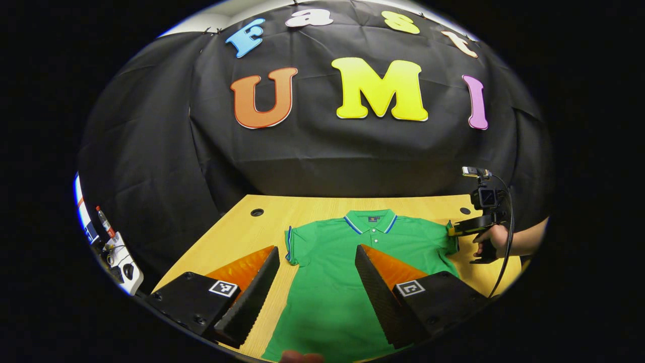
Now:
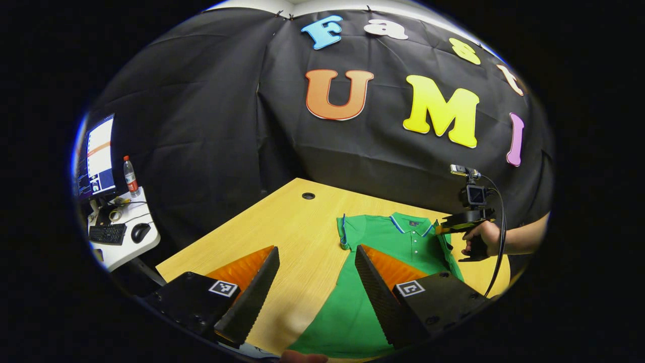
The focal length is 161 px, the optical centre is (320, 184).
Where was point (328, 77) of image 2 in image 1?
[252, 84]
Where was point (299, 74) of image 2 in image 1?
[225, 87]
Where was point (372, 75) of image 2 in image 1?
[295, 70]
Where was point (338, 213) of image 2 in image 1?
[286, 225]
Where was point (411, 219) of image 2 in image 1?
[370, 214]
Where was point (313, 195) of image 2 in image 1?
[262, 211]
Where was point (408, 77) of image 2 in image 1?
[333, 62]
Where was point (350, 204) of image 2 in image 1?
[300, 212]
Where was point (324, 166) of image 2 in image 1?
[268, 176]
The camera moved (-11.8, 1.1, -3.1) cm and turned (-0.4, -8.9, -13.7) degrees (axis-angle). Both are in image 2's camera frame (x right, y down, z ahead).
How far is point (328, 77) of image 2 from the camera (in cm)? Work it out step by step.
Same point in image 1: (252, 84)
Lens distortion: too large to triangulate
Estimated depth: about 55.8 cm
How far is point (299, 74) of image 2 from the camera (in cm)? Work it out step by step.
Same point in image 1: (225, 87)
Lens distortion: too large to triangulate
Estimated depth: about 58.2 cm
